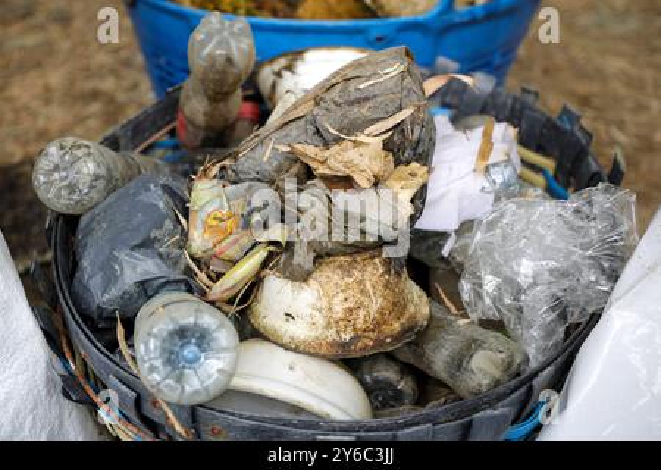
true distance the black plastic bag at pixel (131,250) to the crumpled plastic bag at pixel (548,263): 31.4 cm
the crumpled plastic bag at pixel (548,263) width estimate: 11.0 cm
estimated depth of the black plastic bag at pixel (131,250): 84.0 cm
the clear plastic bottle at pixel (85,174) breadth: 5.4 cm
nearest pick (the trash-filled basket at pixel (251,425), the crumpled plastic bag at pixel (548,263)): The trash-filled basket
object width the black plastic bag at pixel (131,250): 9.4 cm
